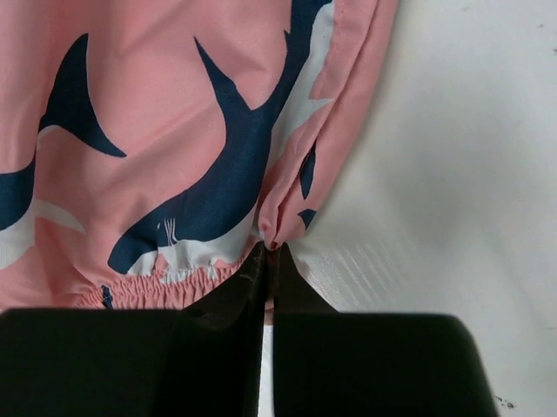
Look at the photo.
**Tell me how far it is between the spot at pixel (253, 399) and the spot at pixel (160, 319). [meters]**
Measured in 3D, the distance from the spot at pixel (253, 399) to the spot at pixel (160, 319) is 0.055 meters.

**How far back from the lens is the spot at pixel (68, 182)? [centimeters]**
The camera sees the spot at pixel (68, 182) at a depth of 16.1 centimeters.

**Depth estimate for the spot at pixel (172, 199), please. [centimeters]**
From the viewpoint of this photo, the spot at pixel (172, 199) is 15.5 centimeters away.

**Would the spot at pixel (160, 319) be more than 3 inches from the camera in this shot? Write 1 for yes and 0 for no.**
0

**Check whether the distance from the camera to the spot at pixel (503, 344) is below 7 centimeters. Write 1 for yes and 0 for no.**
0

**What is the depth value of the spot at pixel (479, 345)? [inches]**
The spot at pixel (479, 345) has a depth from the camera of 6.2 inches.

